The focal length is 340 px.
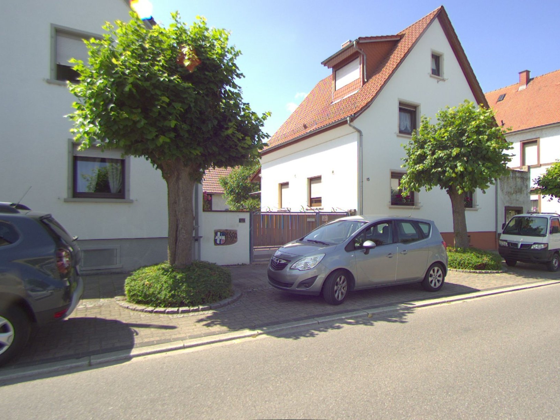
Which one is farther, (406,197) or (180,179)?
(406,197)

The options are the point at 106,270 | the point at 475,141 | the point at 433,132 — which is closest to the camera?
the point at 106,270

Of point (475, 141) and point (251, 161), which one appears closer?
point (251, 161)

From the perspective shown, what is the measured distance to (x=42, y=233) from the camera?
13.1ft

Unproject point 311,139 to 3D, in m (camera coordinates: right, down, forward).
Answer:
(1.43, -3.03, 15.51)

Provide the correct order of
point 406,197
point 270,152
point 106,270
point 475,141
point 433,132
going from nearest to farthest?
point 106,270, point 475,141, point 433,132, point 406,197, point 270,152

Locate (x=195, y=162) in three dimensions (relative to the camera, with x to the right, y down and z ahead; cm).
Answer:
(-160, -87, 660)

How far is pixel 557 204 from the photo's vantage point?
21035 millimetres

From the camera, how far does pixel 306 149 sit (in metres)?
16.1

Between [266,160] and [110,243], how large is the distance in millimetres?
12170

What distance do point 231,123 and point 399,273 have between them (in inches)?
177

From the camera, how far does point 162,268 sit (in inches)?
250

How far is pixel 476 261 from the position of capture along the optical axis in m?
10.1

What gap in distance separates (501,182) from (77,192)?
1908 cm

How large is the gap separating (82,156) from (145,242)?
2699mm

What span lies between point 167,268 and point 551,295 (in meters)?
7.54

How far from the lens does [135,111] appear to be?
5.41m

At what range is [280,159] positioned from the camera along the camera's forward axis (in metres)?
18.4

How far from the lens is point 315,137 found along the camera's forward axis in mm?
15245

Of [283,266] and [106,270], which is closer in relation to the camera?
[283,266]

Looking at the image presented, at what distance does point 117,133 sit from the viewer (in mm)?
5703

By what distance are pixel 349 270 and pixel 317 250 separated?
74 cm

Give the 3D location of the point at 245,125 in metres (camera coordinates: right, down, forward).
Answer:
(-0.69, -1.67, 7.14)
